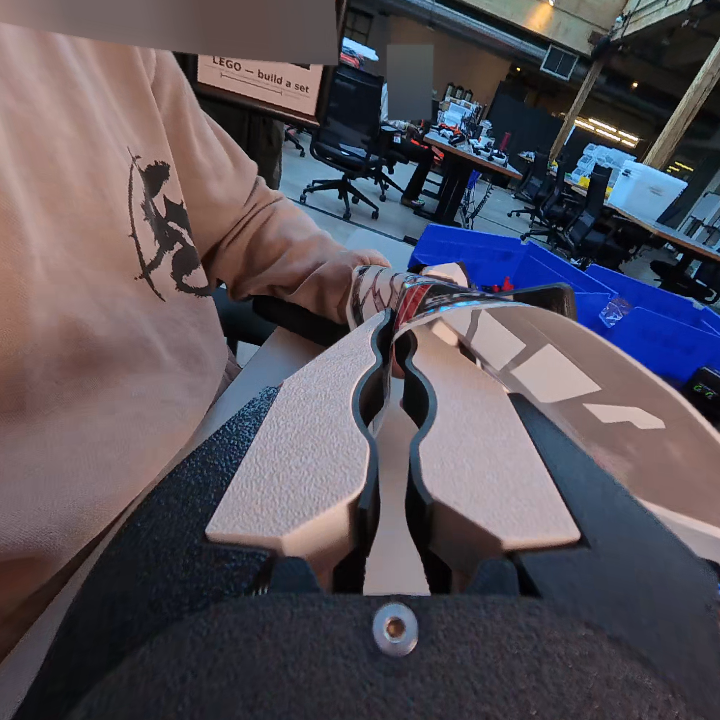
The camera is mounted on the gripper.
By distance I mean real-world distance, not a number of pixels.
Could you work out the distance between the spot at pixel (280, 684) and the spot at pixel (20, 148)?
10.9 inches or so.
Say the depth of the spot at pixel (280, 684).
Somewhere near 1.8 inches.
From this vantage point, how far off is the spot at pixel (197, 264)?
That's 14.3 inches.
Determine whether the spot at pixel (327, 493) is positioned at a distance of less than 2 inches from the camera. Return a boolean.
false
The spot at pixel (390, 463) is less than 7 inches from camera, true? Return a boolean.
false
